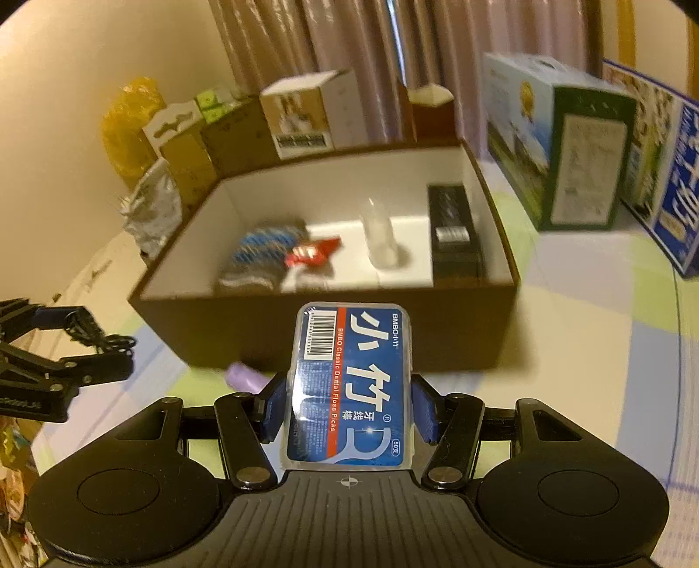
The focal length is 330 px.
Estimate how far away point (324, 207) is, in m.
0.445
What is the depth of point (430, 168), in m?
0.378
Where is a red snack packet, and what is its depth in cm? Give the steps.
Pixel: (314, 253)
Edges: (285, 258), (334, 250)
Span in pixels = √((334 - 285)² + (258 - 250)²) = 50 px
Physical span ≈ 6.5 cm
Depth = focal length × physical span / span in pixels = 330 × 6.5 / 50 = 42.9 cm
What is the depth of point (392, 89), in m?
1.212
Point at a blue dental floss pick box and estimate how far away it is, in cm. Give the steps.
Pixel: (348, 399)
Edges: (287, 386), (409, 386)
Span in pixels = 409 - 287 = 122 px
Physical span ≈ 4.7 cm
Depth = focal length × physical span / span in pixels = 330 × 4.7 / 122 = 12.7 cm
